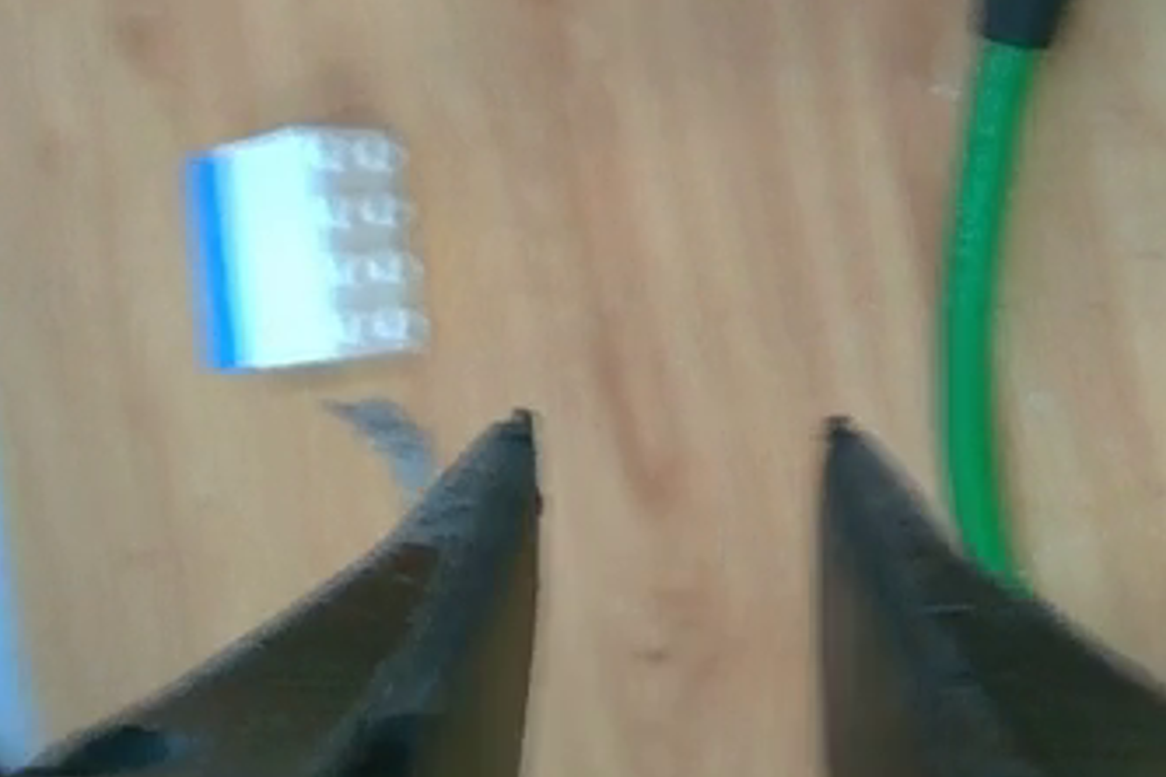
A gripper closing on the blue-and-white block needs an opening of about 63 millimetres.
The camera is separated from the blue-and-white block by 416 millimetres.
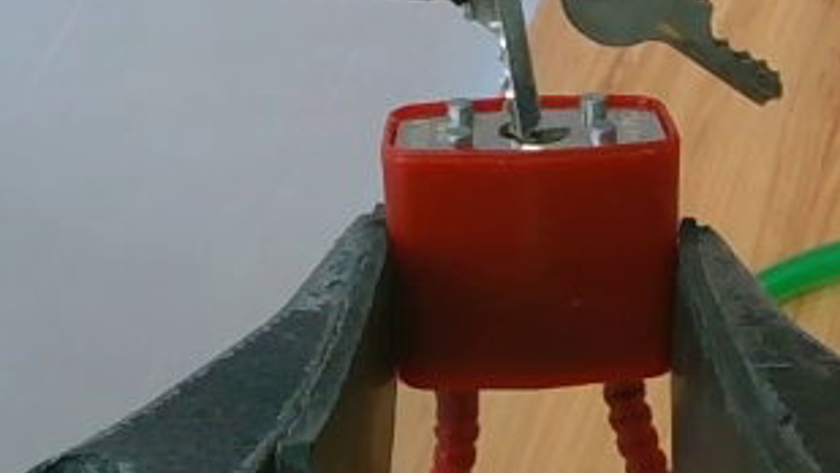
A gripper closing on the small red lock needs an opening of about 32 millimetres.
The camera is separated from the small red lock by 129 millimetres.
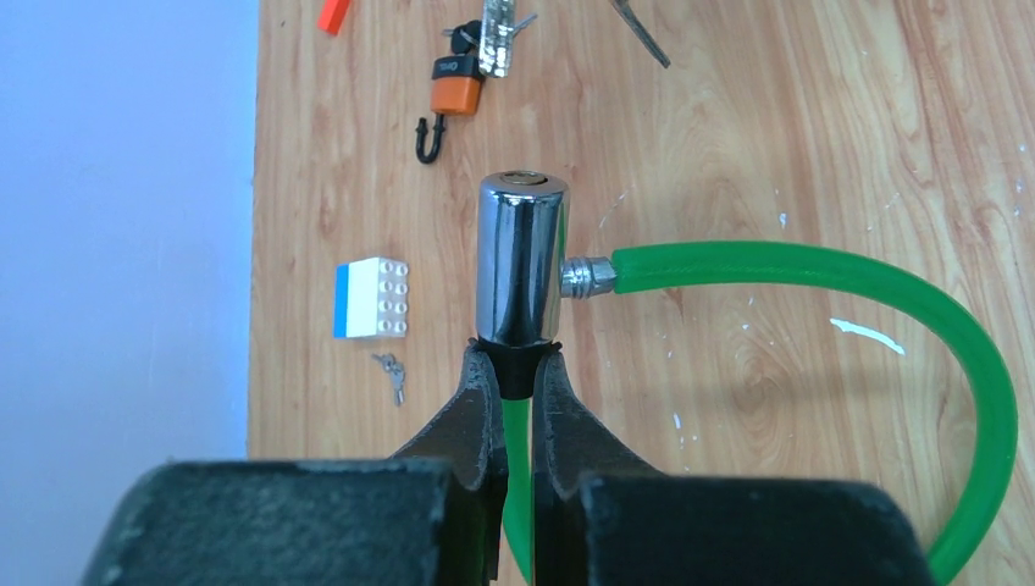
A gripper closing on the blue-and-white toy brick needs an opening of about 63 millimetres.
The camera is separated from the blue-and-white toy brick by 432 millimetres.
